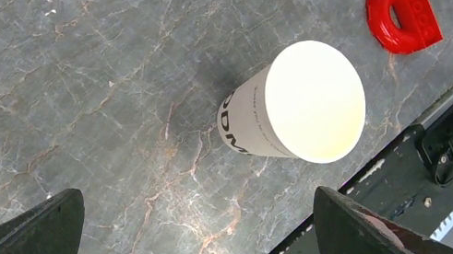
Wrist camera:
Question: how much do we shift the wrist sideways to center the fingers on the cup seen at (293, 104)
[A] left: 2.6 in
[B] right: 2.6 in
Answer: B

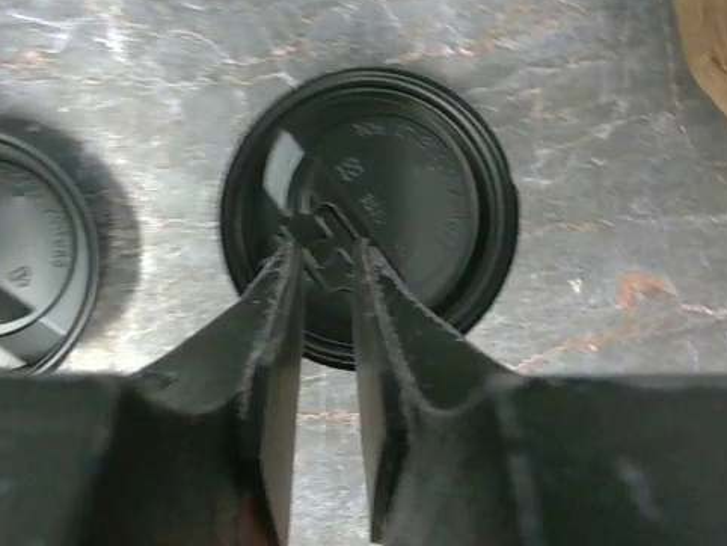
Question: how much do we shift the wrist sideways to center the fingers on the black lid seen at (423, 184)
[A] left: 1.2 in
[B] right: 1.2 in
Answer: B

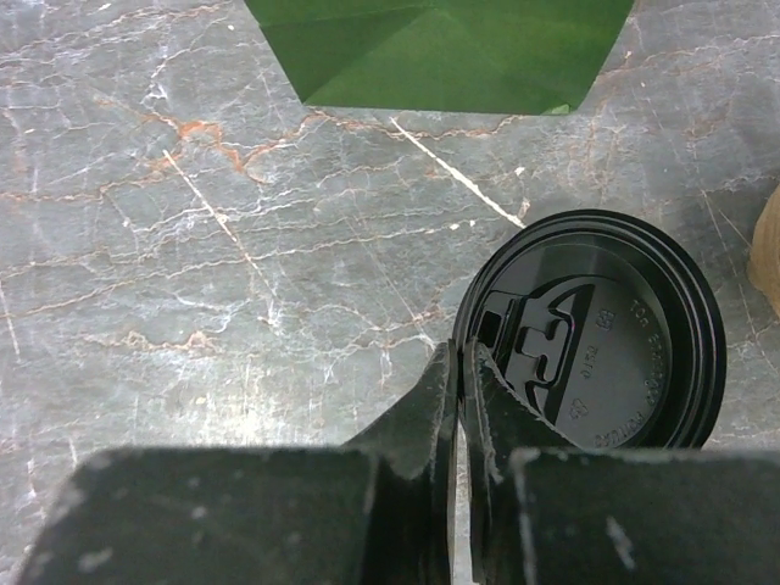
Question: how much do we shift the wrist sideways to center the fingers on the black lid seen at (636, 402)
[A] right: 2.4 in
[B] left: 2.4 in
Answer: A

